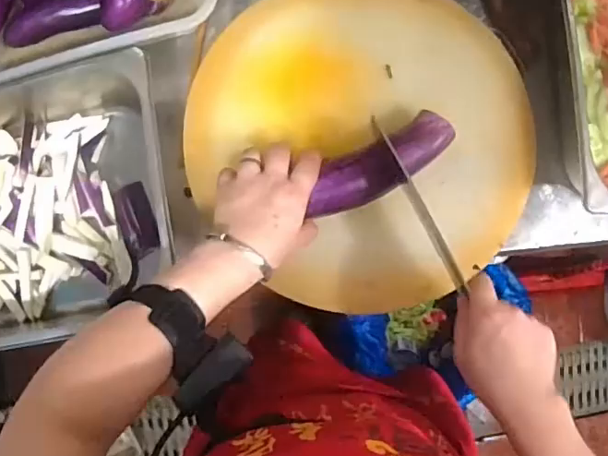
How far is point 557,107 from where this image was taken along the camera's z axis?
22.88 inches

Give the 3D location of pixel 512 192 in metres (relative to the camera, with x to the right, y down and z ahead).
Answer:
(0.216, -0.039, 0.562)

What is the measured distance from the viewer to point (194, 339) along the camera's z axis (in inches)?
16.36

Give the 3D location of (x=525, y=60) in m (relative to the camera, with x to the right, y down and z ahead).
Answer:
(0.244, -0.192, 0.582)

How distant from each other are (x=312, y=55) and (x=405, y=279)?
25.3 cm

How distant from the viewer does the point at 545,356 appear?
0.40 meters

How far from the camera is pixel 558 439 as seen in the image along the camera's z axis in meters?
0.36

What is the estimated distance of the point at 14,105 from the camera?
0.56m

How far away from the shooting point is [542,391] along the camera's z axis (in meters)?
0.38

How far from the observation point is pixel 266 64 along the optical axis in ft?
1.92

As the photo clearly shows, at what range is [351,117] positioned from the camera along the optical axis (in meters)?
0.58

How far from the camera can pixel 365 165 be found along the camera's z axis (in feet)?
1.75

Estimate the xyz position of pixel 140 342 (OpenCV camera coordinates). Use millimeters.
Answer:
(-116, 79, 383)
